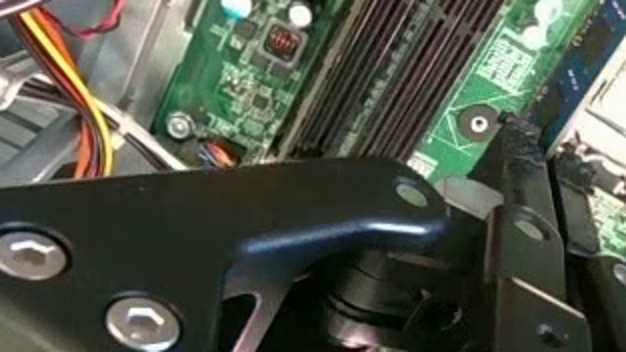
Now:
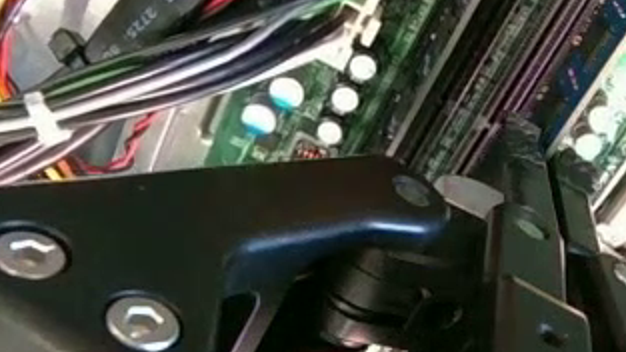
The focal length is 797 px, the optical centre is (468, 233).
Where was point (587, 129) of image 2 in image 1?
[533, 22]
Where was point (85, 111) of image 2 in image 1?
out of view
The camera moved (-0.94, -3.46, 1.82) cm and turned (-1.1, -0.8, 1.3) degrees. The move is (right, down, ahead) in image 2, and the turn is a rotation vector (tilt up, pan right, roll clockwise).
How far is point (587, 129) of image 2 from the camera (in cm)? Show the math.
Same point in image 1: (533, 22)
Lens distortion: small
With the camera's turn undone = (533, 22) rotated by (1.1, 0.8, -1.3) degrees = (540, 4)
Parallax in y = 4 - 129 = -125 px
Pixels from centre = 4 - 233 = -229 px
Depth = (focal length × move down - pixels from centre × move ahead) / parallax = (797 × (-3.46) - (-229) × 1.82) / (-125) = (-2757.62 - (-416.78)) / (-125) = -2340.84 / (-125) = 18.7 cm
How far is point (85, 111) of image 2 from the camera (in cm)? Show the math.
Same point in image 1: out of view, so can't triangulate
Depth by eye ≈ 11.9 cm
